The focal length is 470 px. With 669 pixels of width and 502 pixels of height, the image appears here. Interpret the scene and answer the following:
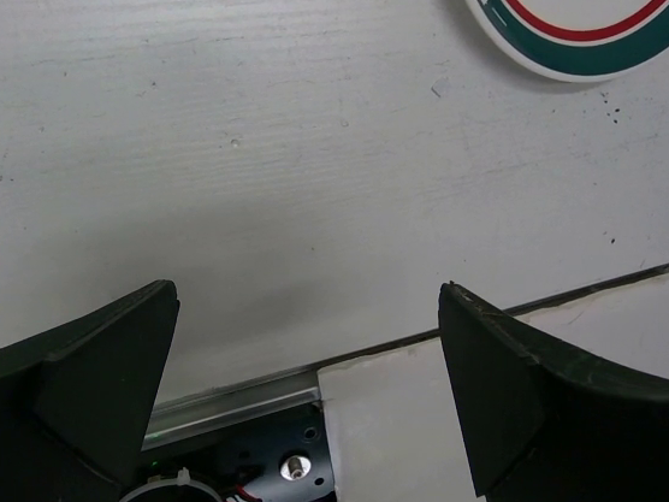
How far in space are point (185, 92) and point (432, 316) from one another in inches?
7.35

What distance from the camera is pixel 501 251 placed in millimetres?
287

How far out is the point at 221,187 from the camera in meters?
0.224

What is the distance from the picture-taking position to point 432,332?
0.294 m

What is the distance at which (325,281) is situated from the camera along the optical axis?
0.850 ft

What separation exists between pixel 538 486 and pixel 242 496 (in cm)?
25.3

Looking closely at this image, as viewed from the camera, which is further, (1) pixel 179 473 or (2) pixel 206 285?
(1) pixel 179 473

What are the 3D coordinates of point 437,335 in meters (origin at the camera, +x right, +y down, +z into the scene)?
(0.064, 0.052, 0.297)

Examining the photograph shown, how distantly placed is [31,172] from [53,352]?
14.7 cm

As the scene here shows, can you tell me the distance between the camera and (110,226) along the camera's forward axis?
0.216 meters

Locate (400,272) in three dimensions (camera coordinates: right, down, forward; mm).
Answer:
(37, 12, 271)

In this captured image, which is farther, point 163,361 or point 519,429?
point 163,361

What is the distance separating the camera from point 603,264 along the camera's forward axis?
0.316 meters

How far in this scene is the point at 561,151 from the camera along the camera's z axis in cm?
27.4

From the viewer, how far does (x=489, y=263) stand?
0.944ft

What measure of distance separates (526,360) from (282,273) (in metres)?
0.174

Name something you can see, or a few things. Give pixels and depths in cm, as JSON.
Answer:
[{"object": "metal rail", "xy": [235, 411], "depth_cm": 27.2}]

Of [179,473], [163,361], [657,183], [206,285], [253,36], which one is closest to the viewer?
[163,361]
